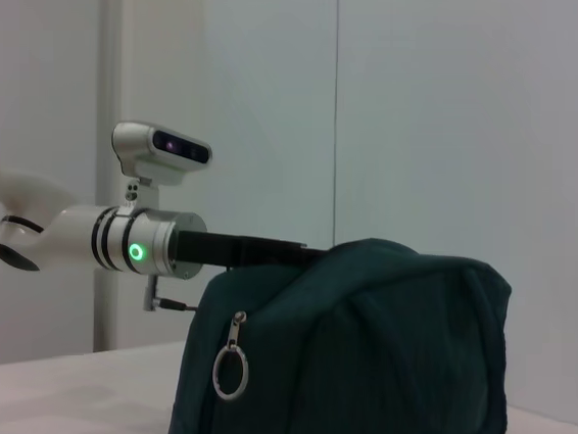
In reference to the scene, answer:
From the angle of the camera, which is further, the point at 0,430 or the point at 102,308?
the point at 102,308

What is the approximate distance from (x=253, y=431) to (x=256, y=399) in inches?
0.78

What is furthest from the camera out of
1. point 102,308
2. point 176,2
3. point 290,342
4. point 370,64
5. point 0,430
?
point 102,308

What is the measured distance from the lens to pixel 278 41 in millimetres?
996

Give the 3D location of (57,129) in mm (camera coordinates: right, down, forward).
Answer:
(-502, -191, 1348)

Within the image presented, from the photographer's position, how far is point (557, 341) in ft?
2.194

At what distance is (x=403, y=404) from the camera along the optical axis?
367 millimetres

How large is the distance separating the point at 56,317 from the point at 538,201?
42.94 inches

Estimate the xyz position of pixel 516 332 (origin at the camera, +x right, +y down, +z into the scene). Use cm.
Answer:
(25.6, 13.0, 70.3)

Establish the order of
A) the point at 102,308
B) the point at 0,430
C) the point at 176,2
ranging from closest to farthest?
1. the point at 0,430
2. the point at 176,2
3. the point at 102,308

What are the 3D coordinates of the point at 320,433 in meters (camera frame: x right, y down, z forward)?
(0.018, 0.128, 0.368)

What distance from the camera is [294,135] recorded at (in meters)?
0.974

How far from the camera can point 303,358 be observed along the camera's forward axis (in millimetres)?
367

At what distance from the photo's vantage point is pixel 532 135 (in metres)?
0.682

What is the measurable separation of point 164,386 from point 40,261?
27.2 centimetres

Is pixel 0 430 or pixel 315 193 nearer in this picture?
pixel 0 430

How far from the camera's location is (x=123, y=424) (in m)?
0.626

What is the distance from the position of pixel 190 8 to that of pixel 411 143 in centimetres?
60.4

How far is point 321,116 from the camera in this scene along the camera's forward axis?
927 mm

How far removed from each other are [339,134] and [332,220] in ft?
0.414

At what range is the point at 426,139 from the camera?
0.786m

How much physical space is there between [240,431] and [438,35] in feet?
1.858

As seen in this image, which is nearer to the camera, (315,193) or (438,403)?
(438,403)
